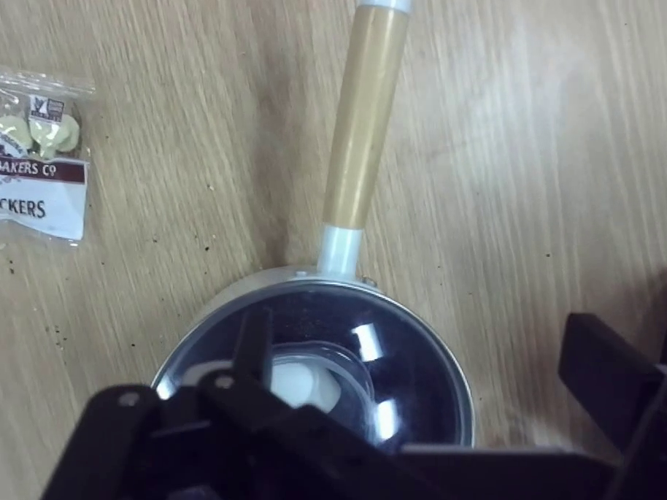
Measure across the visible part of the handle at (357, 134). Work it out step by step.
Actual span ≈ 2.4 cm
Endpoints: (334, 130), (384, 140)
Span in pixels = √((384 − 334)² + (140 − 130)²) = 51 px
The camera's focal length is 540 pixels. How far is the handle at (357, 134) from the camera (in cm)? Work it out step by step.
Distance from the camera = focal length × actual span / span in pixels = 540 × 2.4 / 51 = 25.4 cm
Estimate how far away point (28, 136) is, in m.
0.303
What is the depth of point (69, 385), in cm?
33.3
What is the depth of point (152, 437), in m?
0.103
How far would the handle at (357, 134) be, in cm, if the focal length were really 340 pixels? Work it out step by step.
Distance from the camera = focal length × actual span / span in pixels = 340 × 2.4 / 51 = 16.0 cm
